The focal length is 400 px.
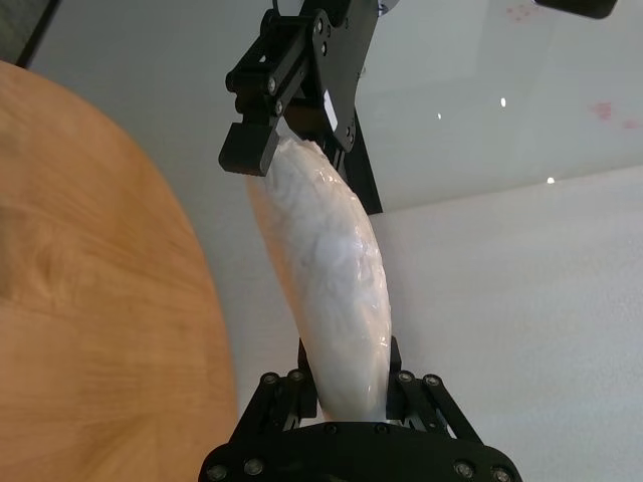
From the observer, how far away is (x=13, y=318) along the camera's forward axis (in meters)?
0.242

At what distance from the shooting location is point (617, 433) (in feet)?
1.685

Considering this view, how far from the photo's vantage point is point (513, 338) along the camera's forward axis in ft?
1.958

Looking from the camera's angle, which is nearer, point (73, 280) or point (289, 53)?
point (289, 53)

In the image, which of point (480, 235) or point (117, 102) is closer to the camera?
point (480, 235)

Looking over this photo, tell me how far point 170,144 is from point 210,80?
0.240 m

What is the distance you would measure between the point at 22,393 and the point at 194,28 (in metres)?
1.276

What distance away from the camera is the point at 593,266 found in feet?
2.097

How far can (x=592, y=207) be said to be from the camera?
27.52 inches

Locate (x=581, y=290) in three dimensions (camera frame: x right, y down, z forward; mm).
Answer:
(411, 75, 621)

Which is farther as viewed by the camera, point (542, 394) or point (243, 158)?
point (542, 394)

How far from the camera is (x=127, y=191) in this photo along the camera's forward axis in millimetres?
406

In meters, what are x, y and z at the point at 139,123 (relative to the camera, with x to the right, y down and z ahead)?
(-0.477, -0.315, 1.031)

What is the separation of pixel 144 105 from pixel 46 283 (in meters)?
0.937

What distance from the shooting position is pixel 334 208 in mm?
155

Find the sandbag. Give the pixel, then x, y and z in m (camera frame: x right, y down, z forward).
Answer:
(337, 272), at (0.006, 0.011, 0.148)

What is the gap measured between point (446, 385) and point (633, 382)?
0.251 metres

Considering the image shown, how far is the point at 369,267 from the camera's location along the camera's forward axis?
15.4 centimetres
